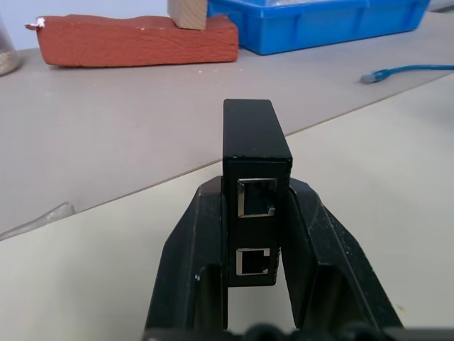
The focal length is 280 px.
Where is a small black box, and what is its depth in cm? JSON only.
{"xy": [256, 177], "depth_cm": 7.7}
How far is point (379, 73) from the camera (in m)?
0.317
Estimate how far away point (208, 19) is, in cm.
37.0
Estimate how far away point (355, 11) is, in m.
0.414
